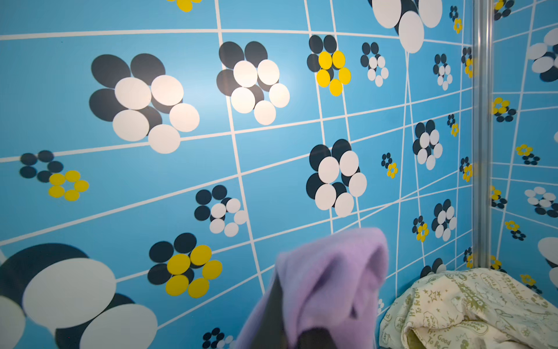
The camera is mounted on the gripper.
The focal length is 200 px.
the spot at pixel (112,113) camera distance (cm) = 27
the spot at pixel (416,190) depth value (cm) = 55
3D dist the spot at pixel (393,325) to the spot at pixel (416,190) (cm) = 33
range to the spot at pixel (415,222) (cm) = 56
